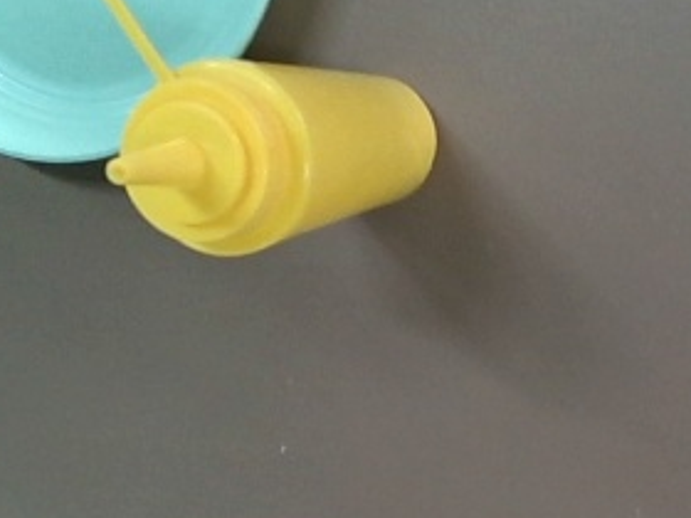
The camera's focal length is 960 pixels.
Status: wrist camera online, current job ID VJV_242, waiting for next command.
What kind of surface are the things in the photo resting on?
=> They are resting on a plain, grey-brown surface.
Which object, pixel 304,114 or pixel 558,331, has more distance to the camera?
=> pixel 558,331
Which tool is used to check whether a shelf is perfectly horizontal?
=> A spirit level
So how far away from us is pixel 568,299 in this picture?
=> 35.1 centimeters
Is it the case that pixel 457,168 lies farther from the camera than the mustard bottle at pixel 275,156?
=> yep
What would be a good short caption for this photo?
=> A yellow squeeze bottle stands next to a turquoise dish.
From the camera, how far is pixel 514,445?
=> 36.6 centimeters
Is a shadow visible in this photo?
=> Yes, a soft shadow can be seen.
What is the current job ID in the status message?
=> VJV_242
